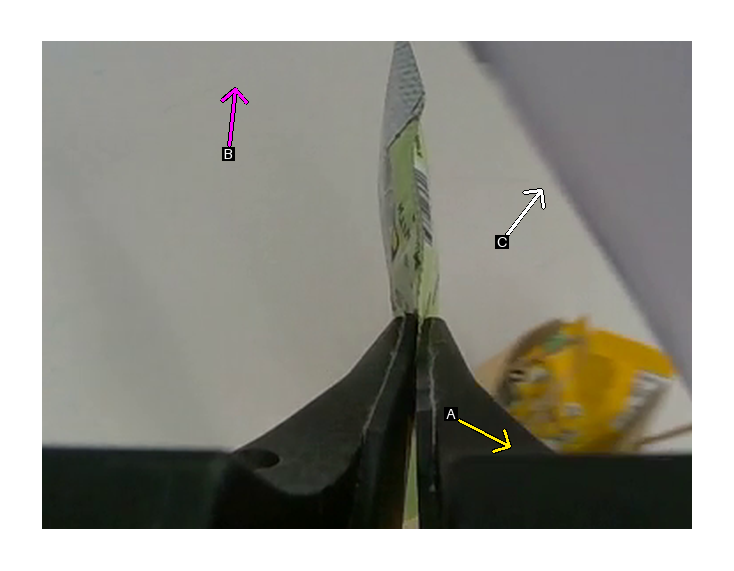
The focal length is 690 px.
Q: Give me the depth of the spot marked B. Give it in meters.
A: 0.630 m
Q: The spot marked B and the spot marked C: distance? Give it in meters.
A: 0.303 m
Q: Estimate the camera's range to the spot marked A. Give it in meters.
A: 0.081 m
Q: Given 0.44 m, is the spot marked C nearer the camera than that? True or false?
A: False
